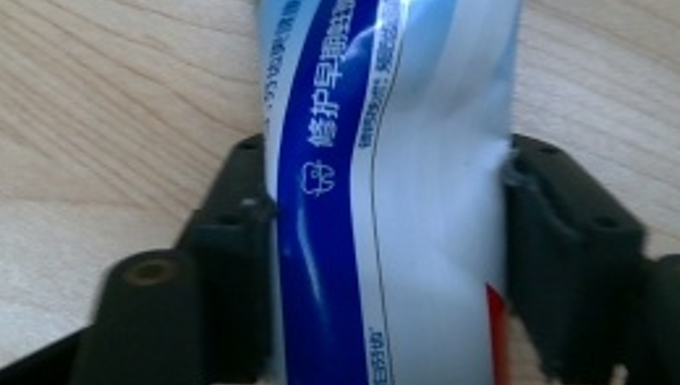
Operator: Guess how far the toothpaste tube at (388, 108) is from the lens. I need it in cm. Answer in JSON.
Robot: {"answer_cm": 7.5}
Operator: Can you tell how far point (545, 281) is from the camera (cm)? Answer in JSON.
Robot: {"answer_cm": 7.7}
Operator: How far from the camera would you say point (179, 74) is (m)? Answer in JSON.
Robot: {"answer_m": 0.113}
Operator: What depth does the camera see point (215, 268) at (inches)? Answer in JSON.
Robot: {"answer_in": 2.9}
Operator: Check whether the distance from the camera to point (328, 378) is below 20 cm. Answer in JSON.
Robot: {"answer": true}
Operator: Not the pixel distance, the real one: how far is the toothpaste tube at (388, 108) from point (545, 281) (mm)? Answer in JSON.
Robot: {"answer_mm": 31}
